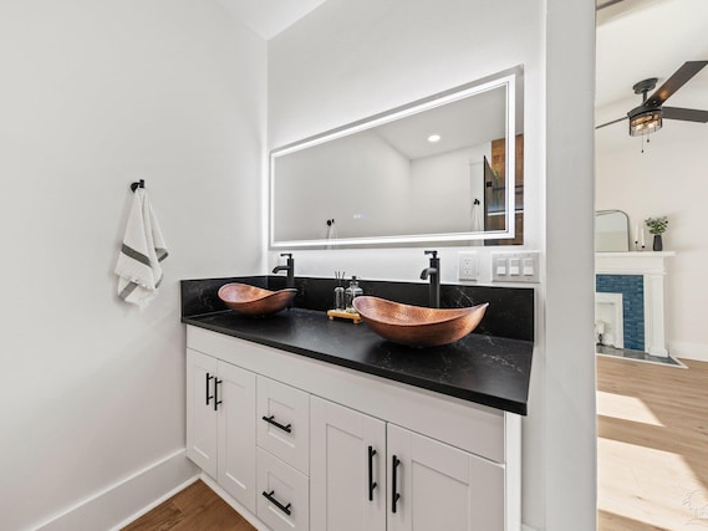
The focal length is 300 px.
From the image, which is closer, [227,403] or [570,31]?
[570,31]

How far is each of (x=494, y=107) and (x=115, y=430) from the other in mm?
2134

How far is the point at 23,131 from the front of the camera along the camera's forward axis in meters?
1.09

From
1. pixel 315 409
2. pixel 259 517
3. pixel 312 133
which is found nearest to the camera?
pixel 315 409

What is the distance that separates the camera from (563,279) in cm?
105

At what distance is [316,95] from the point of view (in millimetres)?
1793

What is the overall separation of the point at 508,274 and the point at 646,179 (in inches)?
167

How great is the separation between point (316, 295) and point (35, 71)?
1.45 m

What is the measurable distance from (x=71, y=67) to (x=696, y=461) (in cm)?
374

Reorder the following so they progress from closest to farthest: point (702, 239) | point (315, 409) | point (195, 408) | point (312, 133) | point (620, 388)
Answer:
1. point (315, 409)
2. point (195, 408)
3. point (312, 133)
4. point (620, 388)
5. point (702, 239)

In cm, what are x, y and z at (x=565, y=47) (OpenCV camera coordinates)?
(74, -76, 106)

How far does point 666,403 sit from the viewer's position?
250 centimetres

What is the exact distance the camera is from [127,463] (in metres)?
1.37

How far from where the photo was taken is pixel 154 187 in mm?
1451

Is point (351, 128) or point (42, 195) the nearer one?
point (42, 195)

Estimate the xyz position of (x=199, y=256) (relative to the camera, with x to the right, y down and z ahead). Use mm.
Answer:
(-842, -49, 1642)

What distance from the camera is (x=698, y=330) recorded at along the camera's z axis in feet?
11.5

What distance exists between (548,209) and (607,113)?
3647mm

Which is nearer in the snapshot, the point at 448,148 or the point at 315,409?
the point at 315,409

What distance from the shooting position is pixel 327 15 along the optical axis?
5.71 ft

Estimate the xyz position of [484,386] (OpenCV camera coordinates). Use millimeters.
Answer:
(313, 288, 723)

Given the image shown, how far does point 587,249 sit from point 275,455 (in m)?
1.33

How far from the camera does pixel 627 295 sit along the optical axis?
3.80 m
